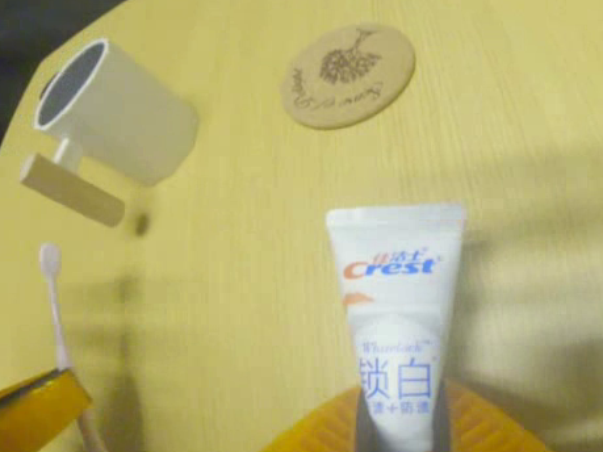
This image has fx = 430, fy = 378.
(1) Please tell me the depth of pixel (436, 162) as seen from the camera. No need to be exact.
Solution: 0.21 metres from the camera.
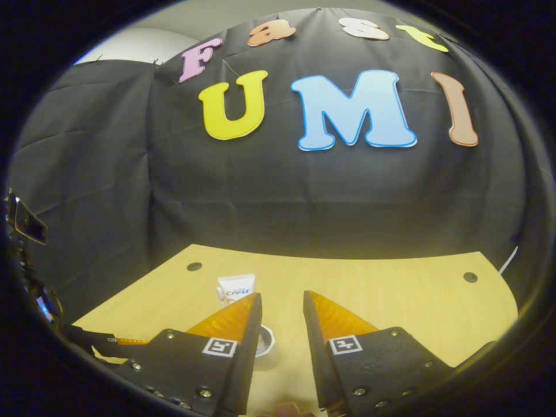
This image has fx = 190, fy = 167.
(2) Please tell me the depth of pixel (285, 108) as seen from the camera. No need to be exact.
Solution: 0.54 metres from the camera.
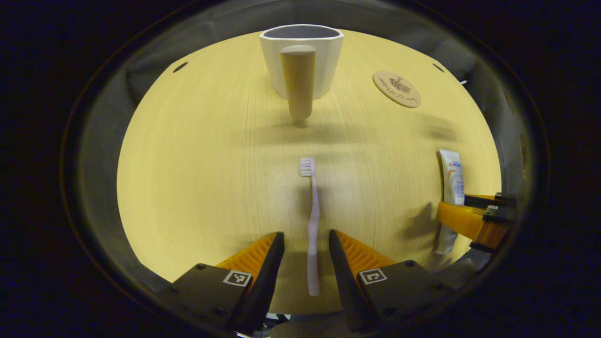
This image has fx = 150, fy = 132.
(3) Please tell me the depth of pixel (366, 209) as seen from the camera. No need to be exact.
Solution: 0.14 metres from the camera.
